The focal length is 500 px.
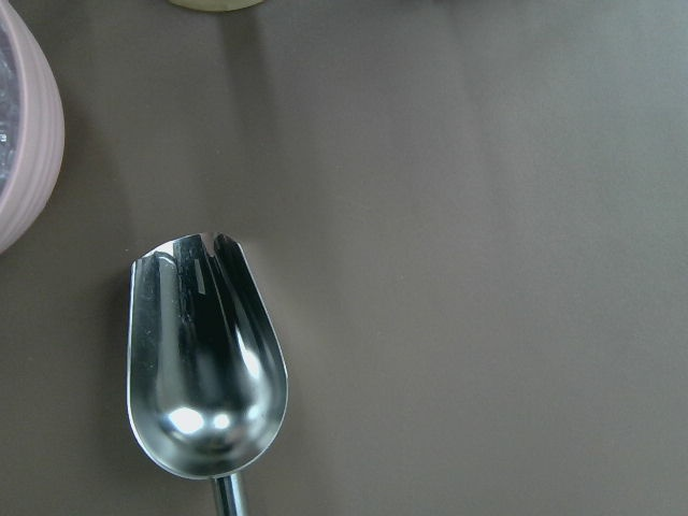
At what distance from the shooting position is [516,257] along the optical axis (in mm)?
333

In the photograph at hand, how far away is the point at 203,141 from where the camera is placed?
0.33 m

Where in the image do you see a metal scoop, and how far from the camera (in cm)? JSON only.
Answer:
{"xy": [203, 355], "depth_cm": 31.5}

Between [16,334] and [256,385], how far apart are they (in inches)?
6.69

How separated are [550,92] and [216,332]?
0.884 feet

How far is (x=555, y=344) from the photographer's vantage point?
0.34m

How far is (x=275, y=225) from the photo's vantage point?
1.091ft

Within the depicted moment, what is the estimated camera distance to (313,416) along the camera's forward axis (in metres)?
0.34

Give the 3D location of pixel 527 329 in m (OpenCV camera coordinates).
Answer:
(0.122, 0.049, 0.335)

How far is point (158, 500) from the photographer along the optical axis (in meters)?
0.34

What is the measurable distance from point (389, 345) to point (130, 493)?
203 millimetres

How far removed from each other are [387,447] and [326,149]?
0.20 metres

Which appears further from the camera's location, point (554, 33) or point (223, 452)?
point (554, 33)

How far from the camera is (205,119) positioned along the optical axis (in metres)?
0.33

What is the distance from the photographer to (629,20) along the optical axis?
1.077 feet

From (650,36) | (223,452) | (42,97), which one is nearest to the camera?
(42,97)

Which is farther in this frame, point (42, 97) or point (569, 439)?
point (569, 439)

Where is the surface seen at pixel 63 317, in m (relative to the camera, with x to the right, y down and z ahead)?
(-0.189, 0.041, 0.334)
